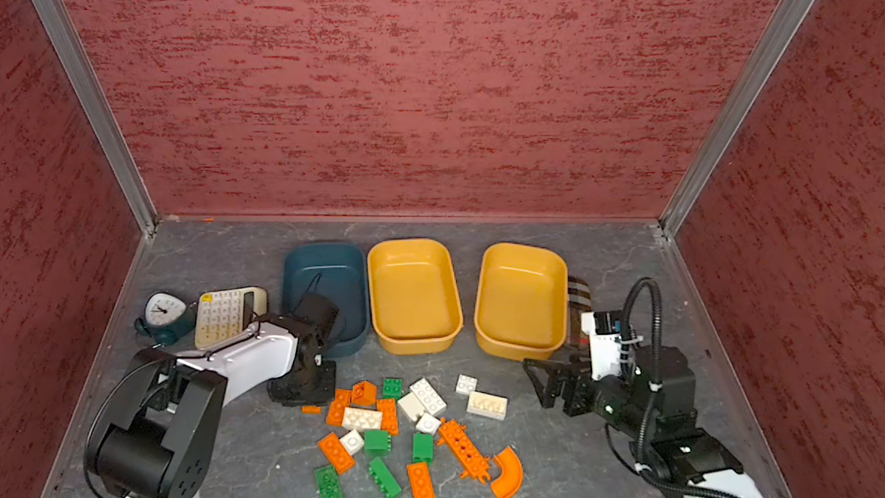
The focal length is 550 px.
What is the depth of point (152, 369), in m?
0.51
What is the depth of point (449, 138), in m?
1.11
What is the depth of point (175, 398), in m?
0.54
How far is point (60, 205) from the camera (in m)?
0.95
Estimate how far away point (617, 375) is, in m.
0.75
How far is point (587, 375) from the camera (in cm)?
72.7
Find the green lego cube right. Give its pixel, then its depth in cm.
(422, 446), 87.9 cm
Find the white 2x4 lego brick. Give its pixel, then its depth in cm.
(422, 397), 94.8 cm
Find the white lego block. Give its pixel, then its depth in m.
(410, 402), 0.944 m
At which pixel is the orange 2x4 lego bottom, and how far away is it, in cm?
(422, 491), 85.2 cm
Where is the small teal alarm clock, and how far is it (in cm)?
(165, 320), 101.9 cm
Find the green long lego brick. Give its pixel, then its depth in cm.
(385, 479), 84.6 cm
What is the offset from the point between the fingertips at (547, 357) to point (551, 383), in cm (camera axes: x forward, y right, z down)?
-9.9, -2.4, 1.9
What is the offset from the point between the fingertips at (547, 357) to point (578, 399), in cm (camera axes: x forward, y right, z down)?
-9.7, 1.2, 4.1
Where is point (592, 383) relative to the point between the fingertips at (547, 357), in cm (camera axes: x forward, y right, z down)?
-10.1, 3.0, 1.9
